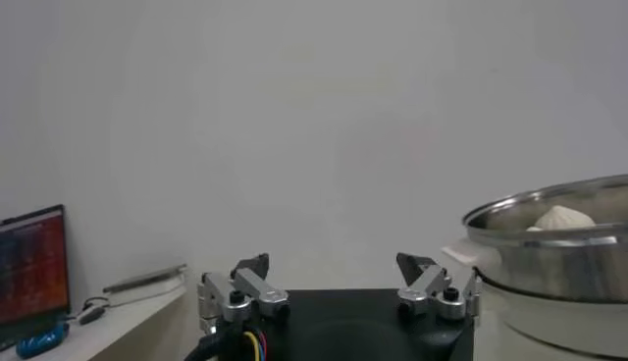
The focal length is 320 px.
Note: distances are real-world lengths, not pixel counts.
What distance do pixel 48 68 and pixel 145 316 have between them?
1.967 ft

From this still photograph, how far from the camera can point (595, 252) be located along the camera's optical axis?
0.957ft

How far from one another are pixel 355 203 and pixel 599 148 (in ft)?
1.65

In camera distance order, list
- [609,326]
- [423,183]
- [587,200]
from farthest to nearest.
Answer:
[423,183] > [587,200] > [609,326]

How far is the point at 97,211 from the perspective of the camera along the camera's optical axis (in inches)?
27.64

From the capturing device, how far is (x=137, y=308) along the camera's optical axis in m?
0.58

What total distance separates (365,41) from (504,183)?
410 mm

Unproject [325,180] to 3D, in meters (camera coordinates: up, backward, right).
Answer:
(0.005, -0.675, 0.017)

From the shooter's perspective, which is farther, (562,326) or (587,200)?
(587,200)

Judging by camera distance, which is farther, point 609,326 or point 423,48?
point 423,48

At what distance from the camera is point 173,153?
2.282 feet

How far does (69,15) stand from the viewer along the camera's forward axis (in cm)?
71.1

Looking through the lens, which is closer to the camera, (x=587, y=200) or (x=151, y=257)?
(x=587, y=200)

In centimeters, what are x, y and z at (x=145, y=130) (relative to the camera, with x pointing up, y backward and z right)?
(11.5, -70.0, -37.4)

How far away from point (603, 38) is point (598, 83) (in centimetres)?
9.0

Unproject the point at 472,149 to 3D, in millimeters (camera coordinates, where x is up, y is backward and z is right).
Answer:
(70, -658, 319)

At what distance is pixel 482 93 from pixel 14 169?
1.03m

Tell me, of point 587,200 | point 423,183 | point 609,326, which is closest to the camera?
point 609,326

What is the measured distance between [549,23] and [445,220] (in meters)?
0.45

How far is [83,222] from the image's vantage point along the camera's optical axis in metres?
0.70

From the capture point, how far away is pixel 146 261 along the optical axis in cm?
69.4

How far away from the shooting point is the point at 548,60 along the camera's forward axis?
650mm

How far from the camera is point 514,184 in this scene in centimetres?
65.3
